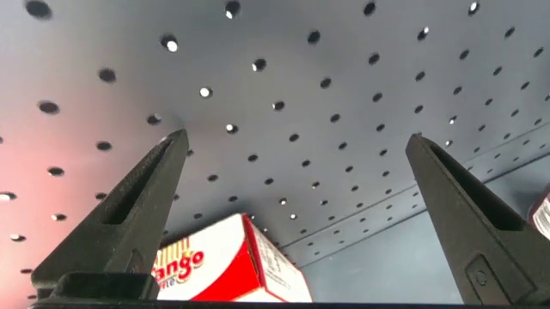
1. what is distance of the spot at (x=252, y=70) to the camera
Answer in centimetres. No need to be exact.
About 12cm from the camera.
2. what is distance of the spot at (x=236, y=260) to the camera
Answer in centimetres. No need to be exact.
About 15cm from the camera.
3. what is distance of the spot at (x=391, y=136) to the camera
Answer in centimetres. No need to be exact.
About 18cm from the camera.
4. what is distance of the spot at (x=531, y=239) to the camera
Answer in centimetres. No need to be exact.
About 7cm from the camera.
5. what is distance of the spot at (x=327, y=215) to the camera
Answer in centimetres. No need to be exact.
About 22cm from the camera.
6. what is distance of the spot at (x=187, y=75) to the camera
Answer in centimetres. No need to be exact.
About 11cm from the camera.
